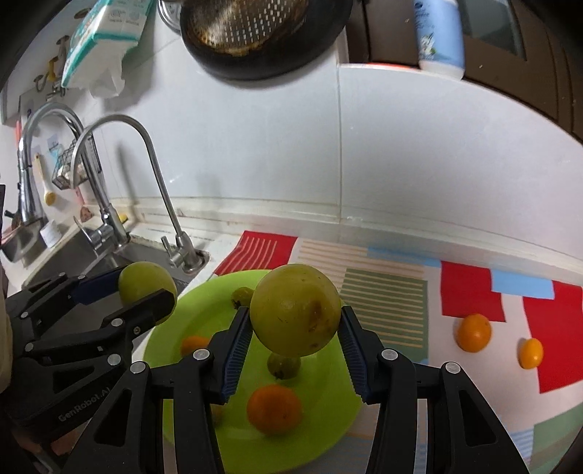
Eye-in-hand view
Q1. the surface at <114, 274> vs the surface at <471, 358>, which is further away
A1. surface at <471, 358>

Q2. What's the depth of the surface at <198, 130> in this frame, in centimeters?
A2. 29.2

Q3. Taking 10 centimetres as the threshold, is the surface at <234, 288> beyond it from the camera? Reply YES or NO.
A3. YES.

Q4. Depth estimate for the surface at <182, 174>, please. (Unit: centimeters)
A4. 35.8

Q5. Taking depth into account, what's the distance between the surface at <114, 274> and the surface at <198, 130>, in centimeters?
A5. 26.1

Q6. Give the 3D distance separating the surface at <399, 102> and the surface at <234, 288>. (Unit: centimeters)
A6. 28.5

